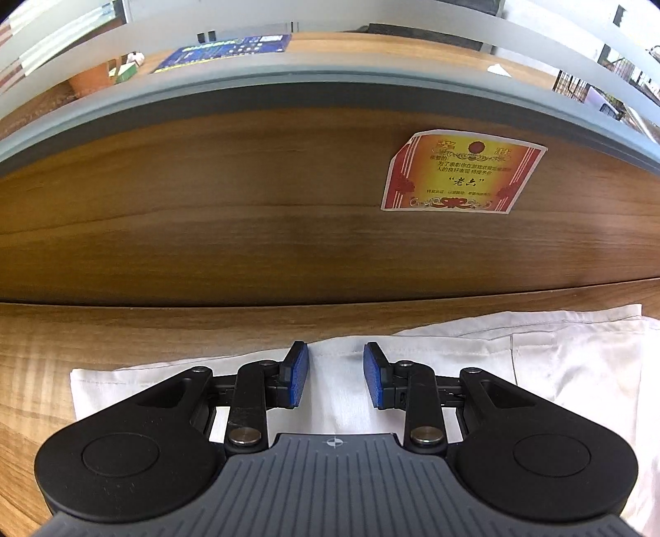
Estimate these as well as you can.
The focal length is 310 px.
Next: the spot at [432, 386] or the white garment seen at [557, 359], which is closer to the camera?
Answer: the spot at [432, 386]
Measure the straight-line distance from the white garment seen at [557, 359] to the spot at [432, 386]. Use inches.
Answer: 5.9 inches
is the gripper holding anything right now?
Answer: No, the jaws are open with nothing gripped between them.
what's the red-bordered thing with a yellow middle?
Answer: a printed card or sticker
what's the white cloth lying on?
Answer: It's lying on a wood-grain surface.
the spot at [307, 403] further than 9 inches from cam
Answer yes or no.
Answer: no
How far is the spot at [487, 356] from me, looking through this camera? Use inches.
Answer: 6.8 inches
